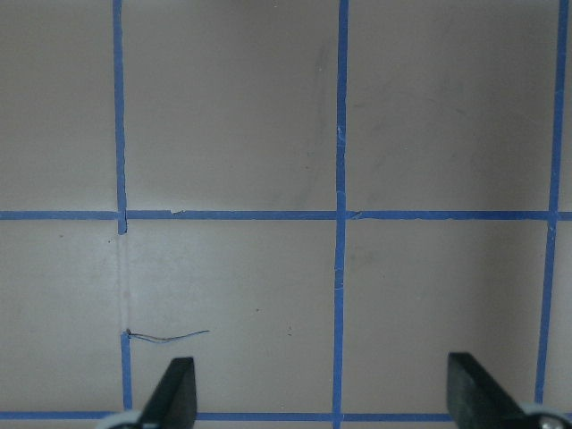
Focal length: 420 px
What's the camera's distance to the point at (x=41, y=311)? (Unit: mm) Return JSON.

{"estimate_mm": 480}

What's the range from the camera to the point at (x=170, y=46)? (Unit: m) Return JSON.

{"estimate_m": 0.449}

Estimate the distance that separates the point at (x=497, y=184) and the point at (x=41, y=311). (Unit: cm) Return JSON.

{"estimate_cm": 54.0}

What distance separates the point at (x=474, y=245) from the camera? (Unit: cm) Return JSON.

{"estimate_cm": 47.1}

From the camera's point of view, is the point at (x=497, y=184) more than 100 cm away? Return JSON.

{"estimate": false}

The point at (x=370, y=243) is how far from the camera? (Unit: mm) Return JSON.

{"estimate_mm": 471}

